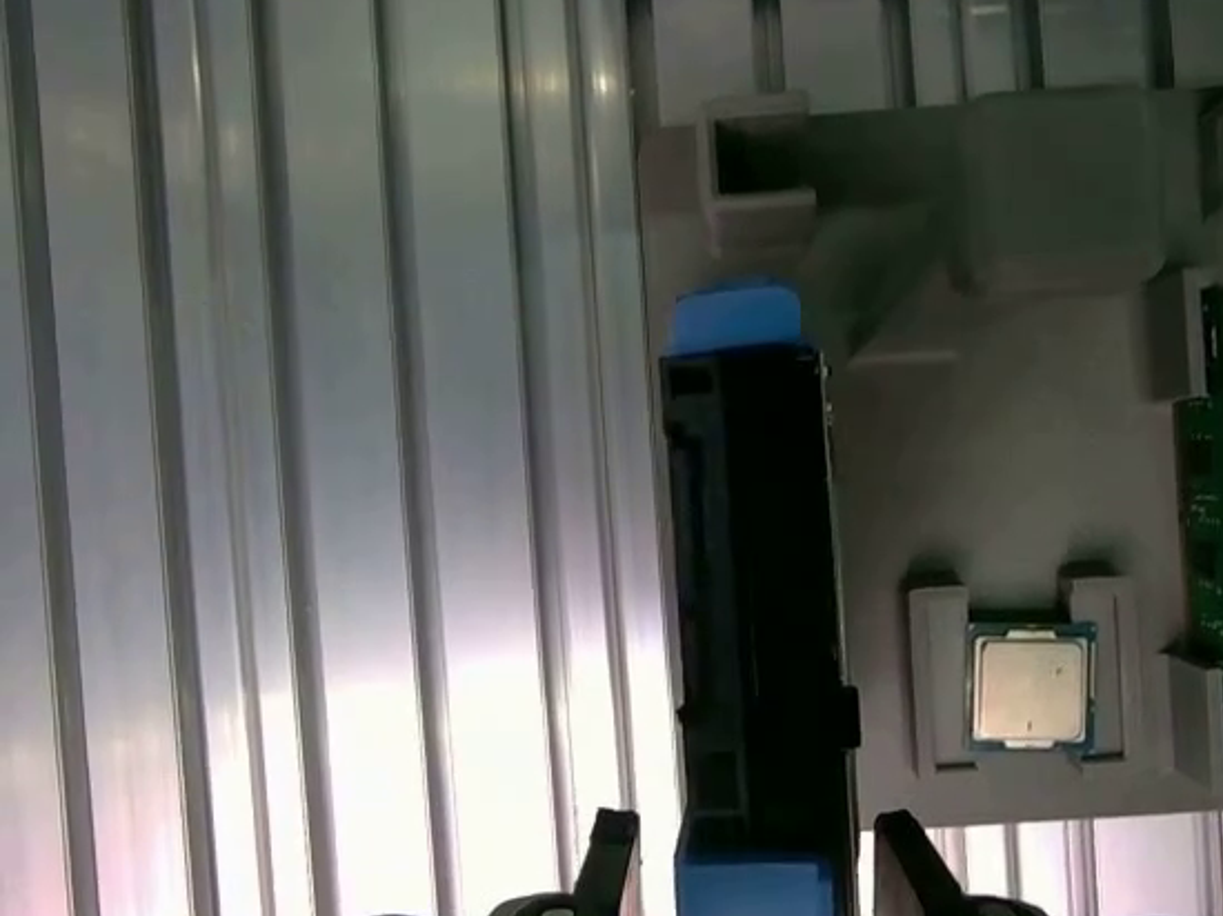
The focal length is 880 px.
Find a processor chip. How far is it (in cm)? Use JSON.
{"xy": [1030, 690], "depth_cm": 25.1}
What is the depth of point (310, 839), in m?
0.280
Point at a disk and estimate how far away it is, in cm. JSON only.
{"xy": [763, 594], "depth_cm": 11.8}
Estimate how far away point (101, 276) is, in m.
0.278
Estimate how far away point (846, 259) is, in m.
0.265
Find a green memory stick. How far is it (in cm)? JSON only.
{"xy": [1215, 548], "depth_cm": 24.5}
